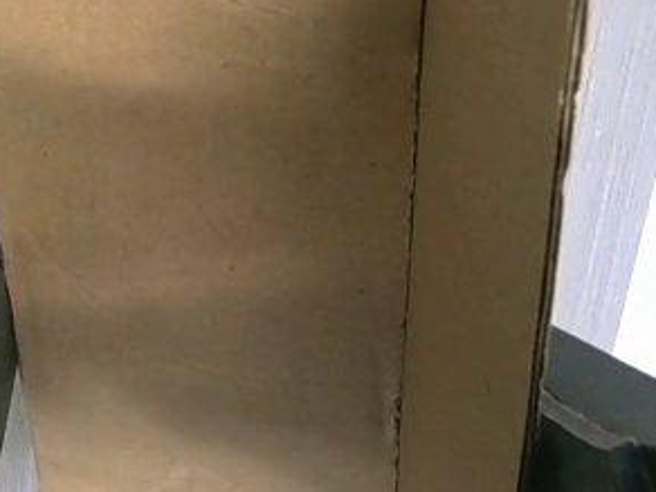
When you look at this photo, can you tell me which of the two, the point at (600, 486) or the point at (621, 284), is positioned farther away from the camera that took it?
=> point at (621, 284)
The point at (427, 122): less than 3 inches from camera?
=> no
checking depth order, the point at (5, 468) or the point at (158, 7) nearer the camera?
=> point at (158, 7)
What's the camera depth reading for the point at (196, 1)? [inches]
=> 4.2
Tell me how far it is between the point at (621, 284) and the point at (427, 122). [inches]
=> 24.3
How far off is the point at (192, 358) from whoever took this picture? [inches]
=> 5.2
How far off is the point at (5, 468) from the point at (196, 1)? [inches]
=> 10.6
